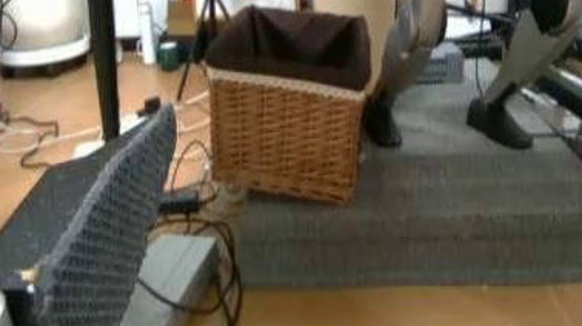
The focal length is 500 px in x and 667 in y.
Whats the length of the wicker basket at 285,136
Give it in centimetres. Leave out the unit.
29.1

